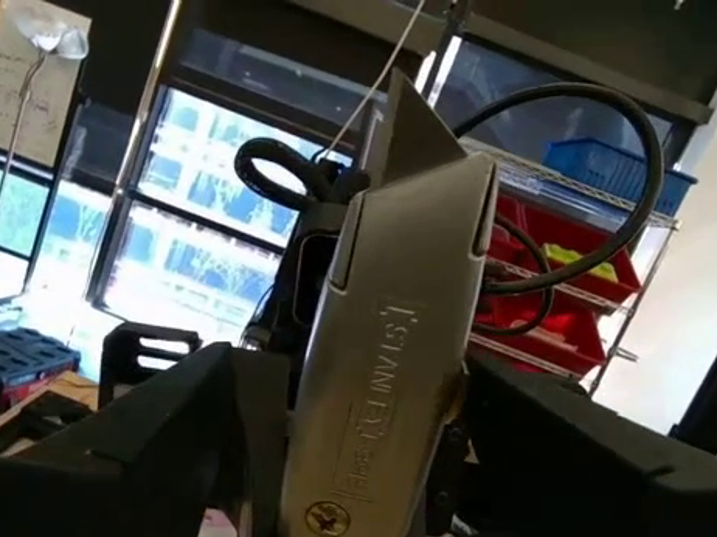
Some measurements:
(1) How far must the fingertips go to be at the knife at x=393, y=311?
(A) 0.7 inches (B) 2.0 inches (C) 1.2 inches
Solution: A
